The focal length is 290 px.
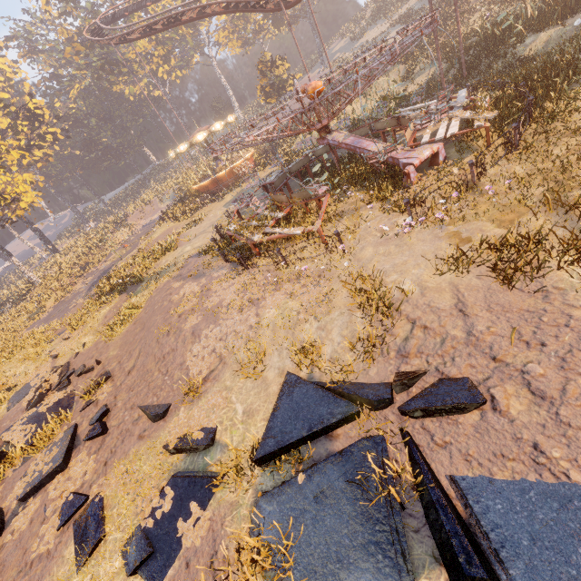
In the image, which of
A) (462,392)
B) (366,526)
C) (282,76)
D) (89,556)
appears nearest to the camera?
(366,526)

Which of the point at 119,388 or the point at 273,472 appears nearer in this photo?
the point at 273,472

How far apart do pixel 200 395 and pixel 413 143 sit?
11.3 meters

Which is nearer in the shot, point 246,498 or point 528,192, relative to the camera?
point 246,498

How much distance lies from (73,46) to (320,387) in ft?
219

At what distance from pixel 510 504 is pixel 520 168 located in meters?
8.02

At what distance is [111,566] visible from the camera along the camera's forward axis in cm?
497

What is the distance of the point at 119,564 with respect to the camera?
16.2 ft

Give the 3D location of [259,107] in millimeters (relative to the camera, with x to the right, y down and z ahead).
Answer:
(-6614, -38627, 61344)

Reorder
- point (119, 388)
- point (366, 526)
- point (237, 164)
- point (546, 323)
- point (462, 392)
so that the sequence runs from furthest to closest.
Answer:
1. point (237, 164)
2. point (119, 388)
3. point (546, 323)
4. point (462, 392)
5. point (366, 526)

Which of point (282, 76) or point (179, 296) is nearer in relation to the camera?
point (179, 296)

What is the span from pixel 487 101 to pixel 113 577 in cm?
1626

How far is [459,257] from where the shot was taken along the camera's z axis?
588 cm

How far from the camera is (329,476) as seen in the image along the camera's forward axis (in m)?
4.19

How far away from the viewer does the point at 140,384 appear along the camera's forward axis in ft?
29.4

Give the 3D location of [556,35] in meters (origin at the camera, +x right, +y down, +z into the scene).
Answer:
(12.70, -12.13, 13.84)

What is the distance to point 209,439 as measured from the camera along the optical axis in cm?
589

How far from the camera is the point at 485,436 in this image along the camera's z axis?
3.92 meters

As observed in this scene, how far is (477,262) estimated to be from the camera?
601 centimetres

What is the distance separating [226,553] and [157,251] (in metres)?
17.8

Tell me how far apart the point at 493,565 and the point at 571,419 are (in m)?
1.97

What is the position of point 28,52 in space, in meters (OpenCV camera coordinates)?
(-58.09, -52.86, 64.44)

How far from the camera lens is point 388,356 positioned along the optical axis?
5523mm
